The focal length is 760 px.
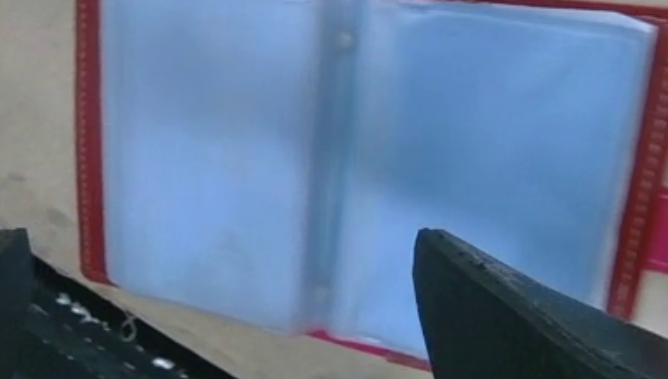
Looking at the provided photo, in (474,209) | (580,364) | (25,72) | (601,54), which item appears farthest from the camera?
(25,72)

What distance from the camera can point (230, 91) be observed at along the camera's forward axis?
20.2 centimetres

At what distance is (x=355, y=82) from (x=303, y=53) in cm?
1.5

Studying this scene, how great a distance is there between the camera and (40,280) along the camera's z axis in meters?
0.253

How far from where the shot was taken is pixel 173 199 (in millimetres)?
216

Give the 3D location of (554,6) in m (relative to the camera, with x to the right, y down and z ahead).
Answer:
(0.051, -0.043, 0.182)

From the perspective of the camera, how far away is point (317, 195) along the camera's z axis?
0.205 metres

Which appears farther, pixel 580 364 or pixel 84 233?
pixel 84 233

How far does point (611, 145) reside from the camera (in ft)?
0.592

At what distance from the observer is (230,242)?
0.215 meters

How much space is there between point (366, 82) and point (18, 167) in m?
0.124

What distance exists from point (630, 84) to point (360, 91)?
62 mm

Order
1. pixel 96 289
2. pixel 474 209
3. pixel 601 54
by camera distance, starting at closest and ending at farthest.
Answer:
1. pixel 601 54
2. pixel 474 209
3. pixel 96 289

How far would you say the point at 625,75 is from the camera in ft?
0.576

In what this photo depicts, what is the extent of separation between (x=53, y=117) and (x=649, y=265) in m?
0.173

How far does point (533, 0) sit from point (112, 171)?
125 millimetres

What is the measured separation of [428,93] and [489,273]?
7.9cm

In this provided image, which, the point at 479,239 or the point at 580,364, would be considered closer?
the point at 580,364

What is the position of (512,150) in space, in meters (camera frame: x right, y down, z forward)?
(0.042, -0.010, 0.188)

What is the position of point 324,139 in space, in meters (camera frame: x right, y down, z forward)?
(-0.003, -0.013, 0.200)

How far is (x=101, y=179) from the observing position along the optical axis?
0.746ft

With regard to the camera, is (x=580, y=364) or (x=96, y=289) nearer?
(x=580, y=364)

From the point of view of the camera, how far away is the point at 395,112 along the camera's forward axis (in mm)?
194
